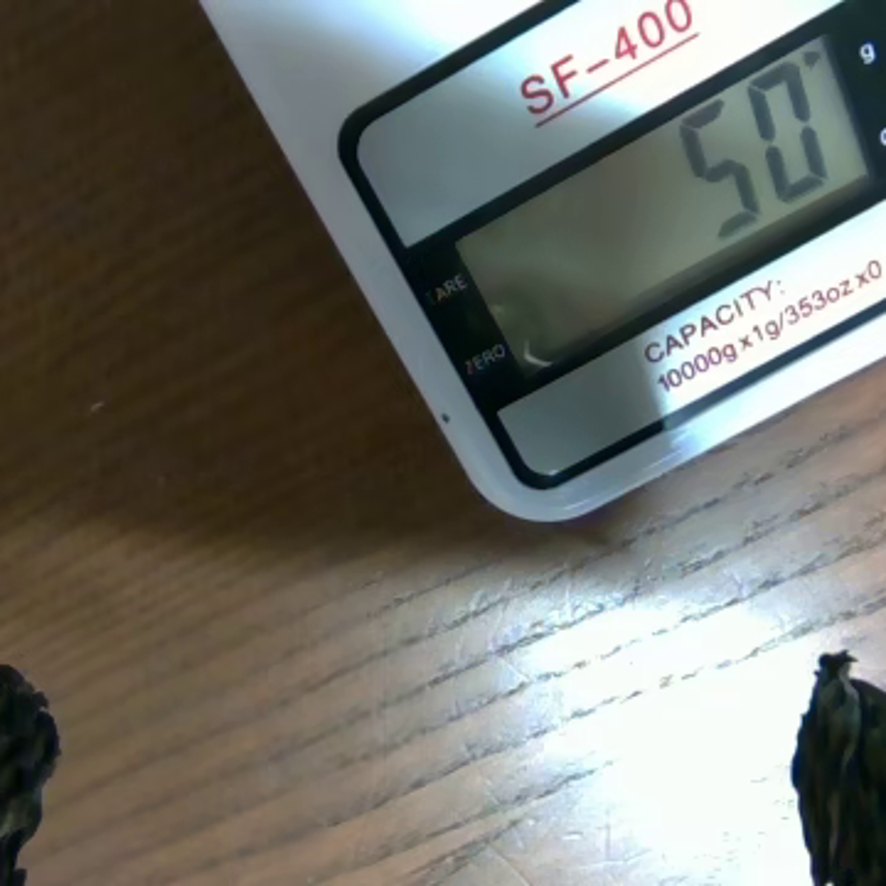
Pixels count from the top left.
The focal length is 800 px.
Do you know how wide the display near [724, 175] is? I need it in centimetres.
1.9
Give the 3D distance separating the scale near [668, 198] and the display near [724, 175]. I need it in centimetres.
0.8
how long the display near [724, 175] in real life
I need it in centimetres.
5.1
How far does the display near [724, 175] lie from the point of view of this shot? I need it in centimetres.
10.2
